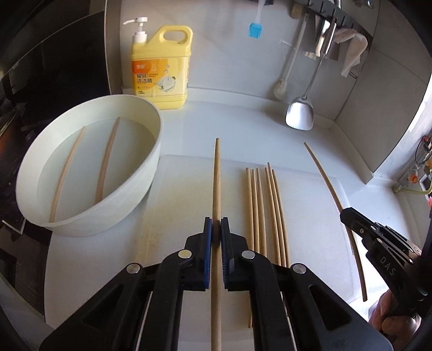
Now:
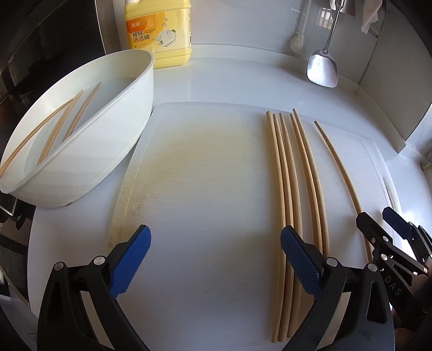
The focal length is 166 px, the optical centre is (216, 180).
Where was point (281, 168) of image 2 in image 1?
[253, 215]
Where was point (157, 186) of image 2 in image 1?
[168, 227]
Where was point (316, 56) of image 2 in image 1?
[295, 103]
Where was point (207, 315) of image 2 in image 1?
[206, 311]
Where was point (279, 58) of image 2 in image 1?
[262, 103]
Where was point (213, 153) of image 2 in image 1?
[206, 204]
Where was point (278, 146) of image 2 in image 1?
[252, 198]
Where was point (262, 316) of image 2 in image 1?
[241, 311]
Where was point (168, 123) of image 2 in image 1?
[172, 176]
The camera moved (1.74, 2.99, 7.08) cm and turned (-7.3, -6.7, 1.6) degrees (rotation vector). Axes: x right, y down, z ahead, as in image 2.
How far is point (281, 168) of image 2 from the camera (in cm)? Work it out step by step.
In image 1: (253, 215)
Lens distortion: too large to triangulate
Depth ≈ 15.5 cm
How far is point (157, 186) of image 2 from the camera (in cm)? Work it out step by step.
In image 1: (168, 227)
Lens distortion: small
Corrected for the turn = (168, 227) rotated by (7.3, 6.7, -1.6) degrees = (190, 205)
Disparity in x = 190 - 157 = 33 px
Pixels from centre = 190 - 216 = -26 px
Depth = (focal length · move right - pixels from centre · move ahead) / disparity = (166 · 1.74 - (-26) · 7.08) / 33 = (288.84 - (-184.08)) / 33 = 472.92 / 33 = 14.3 cm
